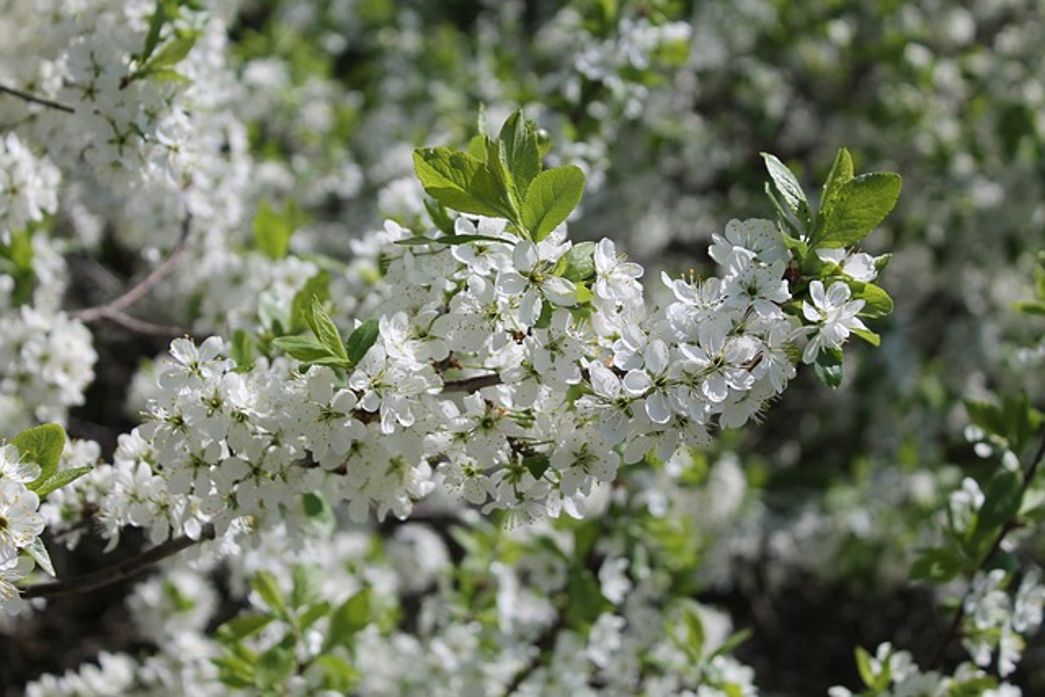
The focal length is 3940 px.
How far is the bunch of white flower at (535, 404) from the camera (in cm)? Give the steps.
Opposite edges: (152, 388), (865, 330)
Actual size ≈ 21.5 cm
Size in pixels = √((865 - 152)² + (388 - 330)²) = 715 px
Distance from the camera = focal length · actual size / size in pixels = 3940 · 21.5 / 715 = 118.5 cm
